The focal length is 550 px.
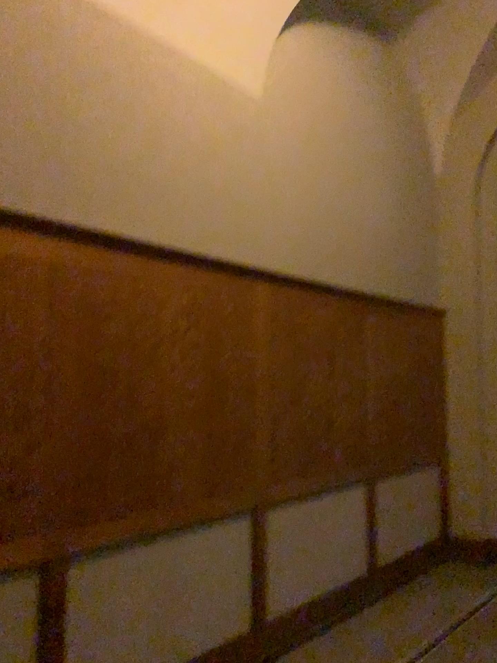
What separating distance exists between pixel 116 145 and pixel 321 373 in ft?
6.24

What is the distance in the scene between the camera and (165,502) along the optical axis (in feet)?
8.70

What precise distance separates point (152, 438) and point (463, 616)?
2467 mm

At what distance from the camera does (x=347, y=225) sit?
401cm

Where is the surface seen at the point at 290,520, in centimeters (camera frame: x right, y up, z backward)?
(26, -119, -337)

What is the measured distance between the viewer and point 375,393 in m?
4.12

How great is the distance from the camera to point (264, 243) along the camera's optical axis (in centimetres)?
332

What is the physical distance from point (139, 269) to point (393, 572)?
3.14 metres

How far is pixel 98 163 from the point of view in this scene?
2.49 metres

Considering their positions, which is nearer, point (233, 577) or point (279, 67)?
point (233, 577)

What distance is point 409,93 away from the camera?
494 centimetres

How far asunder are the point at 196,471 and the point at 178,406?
357 millimetres

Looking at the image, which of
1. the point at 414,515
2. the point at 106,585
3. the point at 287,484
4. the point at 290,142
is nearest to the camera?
the point at 106,585

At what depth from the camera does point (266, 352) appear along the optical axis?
325 centimetres

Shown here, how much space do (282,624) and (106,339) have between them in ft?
6.61

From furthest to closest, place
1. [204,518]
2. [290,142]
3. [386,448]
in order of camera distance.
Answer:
[386,448], [290,142], [204,518]

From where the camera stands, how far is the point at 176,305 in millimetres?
2762

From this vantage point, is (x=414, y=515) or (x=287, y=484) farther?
(x=414, y=515)

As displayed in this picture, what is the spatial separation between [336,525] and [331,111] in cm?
289

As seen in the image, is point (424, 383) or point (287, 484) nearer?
point (287, 484)

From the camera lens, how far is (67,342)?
231 centimetres

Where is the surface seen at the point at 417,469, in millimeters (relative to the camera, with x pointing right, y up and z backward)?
(1410, -1203, -4609)

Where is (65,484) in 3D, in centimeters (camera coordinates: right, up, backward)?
(-75, -66, -227)
